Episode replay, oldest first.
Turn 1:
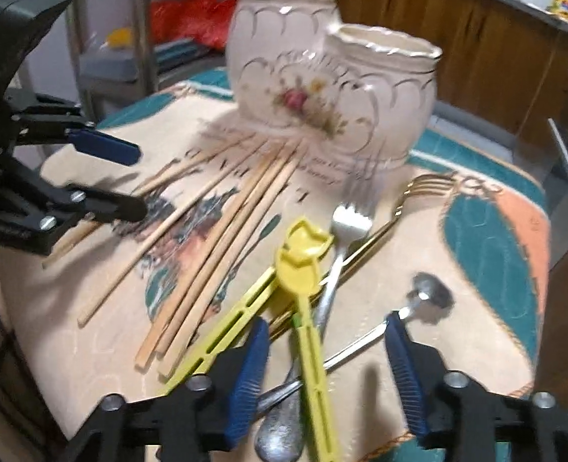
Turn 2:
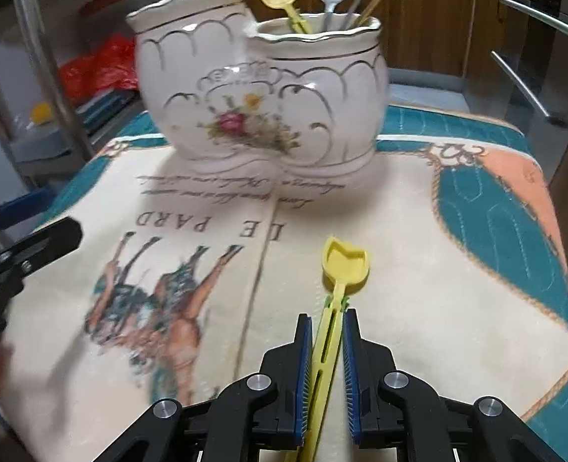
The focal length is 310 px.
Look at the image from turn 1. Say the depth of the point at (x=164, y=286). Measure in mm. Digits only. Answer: 155
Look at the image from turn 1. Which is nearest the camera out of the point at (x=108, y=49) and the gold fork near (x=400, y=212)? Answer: gold fork near (x=400, y=212)
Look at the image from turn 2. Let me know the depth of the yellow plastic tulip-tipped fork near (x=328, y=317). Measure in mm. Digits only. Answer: 135
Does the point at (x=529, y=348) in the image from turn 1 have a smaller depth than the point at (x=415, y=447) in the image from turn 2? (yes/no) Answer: No
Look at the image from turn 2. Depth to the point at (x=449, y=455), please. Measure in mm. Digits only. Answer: 44
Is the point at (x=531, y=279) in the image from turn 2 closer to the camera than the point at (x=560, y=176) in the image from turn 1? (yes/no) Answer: Yes
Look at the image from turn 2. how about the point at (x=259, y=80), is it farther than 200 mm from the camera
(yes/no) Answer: No
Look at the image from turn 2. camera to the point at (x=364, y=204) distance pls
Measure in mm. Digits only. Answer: 182
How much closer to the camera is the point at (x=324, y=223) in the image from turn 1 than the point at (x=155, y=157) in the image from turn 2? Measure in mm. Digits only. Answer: 70
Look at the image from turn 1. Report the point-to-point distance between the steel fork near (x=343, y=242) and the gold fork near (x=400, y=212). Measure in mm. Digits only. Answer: 47
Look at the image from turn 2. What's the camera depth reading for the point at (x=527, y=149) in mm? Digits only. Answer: 196
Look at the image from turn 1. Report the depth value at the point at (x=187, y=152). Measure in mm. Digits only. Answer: 239
